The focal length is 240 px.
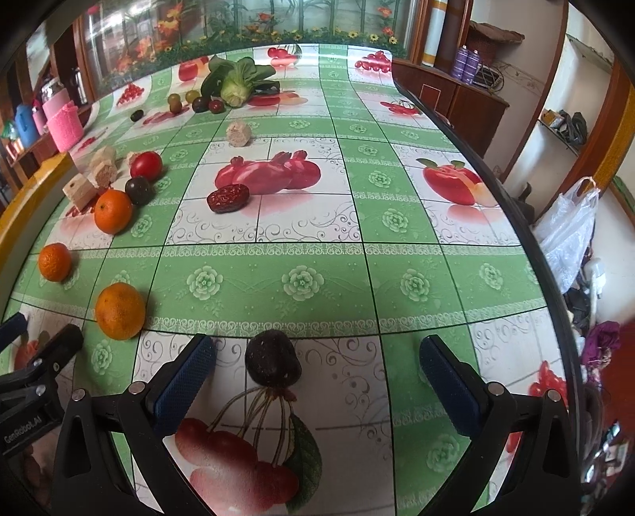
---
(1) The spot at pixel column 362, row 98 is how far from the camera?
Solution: About 32.2 centimetres.
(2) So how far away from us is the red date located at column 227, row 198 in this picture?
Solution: About 15.2 centimetres.
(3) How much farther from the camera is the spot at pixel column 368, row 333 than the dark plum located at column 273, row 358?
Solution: About 2.9 centimetres.
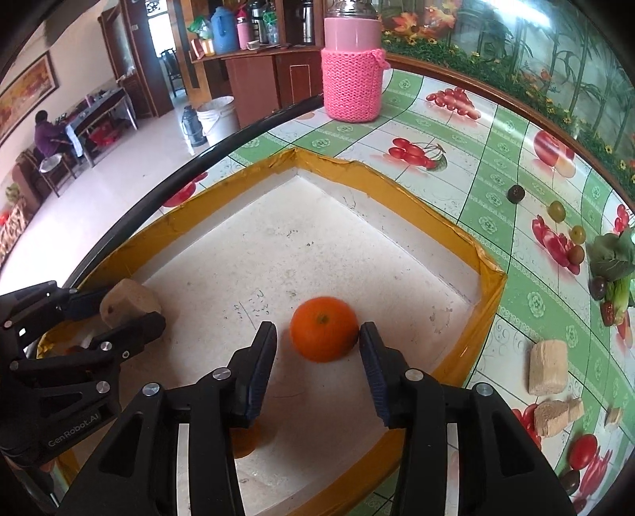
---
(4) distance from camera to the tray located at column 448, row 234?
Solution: About 12.4 centimetres.
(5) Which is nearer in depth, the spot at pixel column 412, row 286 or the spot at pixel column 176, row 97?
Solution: The spot at pixel column 412, row 286.
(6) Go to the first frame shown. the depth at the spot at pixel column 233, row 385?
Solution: About 10.1 centimetres.
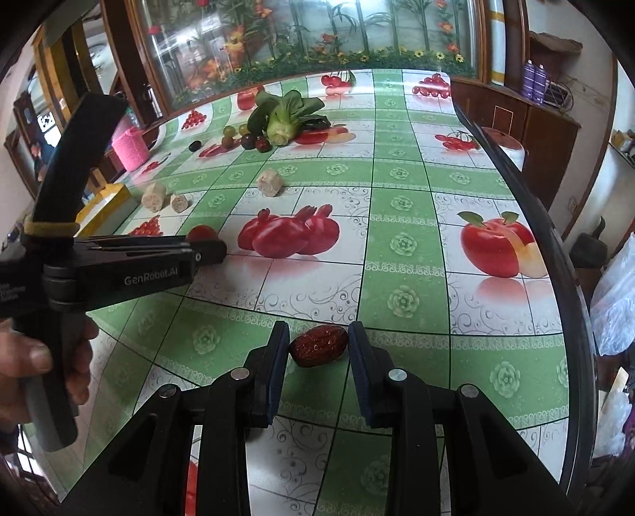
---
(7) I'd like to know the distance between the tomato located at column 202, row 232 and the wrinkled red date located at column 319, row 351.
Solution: About 13.4 centimetres.
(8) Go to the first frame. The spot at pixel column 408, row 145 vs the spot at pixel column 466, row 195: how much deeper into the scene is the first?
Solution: About 4.1 centimetres.
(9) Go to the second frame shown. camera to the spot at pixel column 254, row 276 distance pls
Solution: About 15.9 centimetres.
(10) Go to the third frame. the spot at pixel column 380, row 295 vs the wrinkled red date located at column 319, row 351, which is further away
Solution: The spot at pixel column 380, row 295.
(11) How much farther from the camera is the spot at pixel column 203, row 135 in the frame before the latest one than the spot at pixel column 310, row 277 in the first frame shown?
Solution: 146.7 centimetres.
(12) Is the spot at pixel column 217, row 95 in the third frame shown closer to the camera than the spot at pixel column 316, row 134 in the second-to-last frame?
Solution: No.
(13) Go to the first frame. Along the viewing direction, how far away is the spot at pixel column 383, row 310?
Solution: About 12.8 centimetres.
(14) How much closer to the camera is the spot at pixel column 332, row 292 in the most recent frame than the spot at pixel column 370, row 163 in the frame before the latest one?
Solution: 6.7 centimetres.
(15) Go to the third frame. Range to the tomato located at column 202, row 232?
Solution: About 18.1 centimetres.
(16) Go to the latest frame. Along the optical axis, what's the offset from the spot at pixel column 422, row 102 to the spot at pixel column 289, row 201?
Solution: About -12.3 centimetres.
